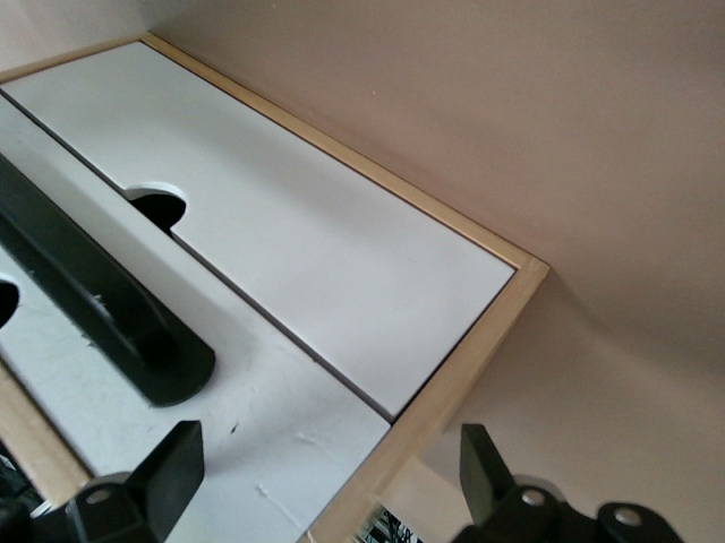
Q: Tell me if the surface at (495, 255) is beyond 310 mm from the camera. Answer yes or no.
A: No
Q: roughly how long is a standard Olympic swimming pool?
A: An Olympic swimming pool is 50 metres long.
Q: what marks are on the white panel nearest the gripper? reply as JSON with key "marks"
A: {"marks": "scuffs, scratches and small dark specks"}
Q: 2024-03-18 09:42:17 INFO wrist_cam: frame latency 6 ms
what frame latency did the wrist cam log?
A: The wrist cam logged a frame latency of 6 ms.
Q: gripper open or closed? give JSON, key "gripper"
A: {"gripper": "open"}
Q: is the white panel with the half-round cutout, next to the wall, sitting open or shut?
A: It looks shut, sitting flush inside the wooden frame.
